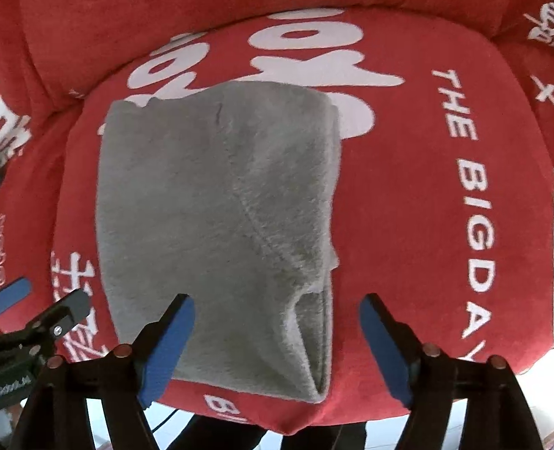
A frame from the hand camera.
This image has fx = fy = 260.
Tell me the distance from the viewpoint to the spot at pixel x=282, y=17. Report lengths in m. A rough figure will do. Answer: 0.28 meters
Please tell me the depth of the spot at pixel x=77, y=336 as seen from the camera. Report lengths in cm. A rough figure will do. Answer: 28 centimeters
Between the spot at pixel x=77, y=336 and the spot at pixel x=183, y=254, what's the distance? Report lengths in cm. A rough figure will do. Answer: 30 centimeters
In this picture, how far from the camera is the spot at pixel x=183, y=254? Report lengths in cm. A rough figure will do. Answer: 18 centimeters
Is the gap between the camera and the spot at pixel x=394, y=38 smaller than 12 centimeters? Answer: no
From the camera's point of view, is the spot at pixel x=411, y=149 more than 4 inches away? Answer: yes
